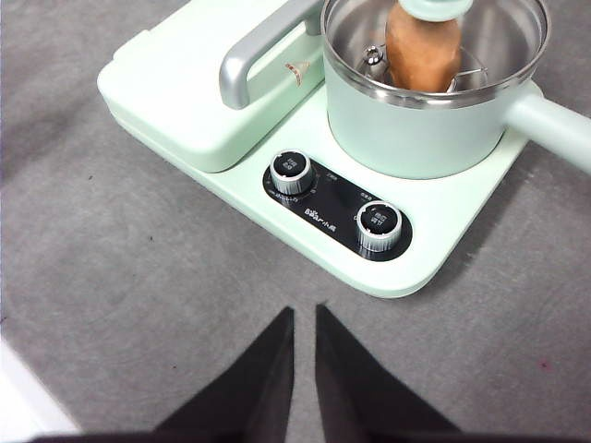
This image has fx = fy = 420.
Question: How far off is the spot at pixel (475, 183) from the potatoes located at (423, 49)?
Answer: 11.2 cm

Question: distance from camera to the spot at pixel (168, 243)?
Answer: 39.7 cm

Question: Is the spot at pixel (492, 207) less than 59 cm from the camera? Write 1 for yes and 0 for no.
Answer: 1

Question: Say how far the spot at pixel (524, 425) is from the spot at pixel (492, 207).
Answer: 18.3 cm

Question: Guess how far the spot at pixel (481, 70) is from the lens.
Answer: 34.9 cm

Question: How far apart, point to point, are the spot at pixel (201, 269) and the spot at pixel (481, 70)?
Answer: 29.6 cm

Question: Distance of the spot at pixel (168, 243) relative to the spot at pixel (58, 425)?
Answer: 16.8 cm

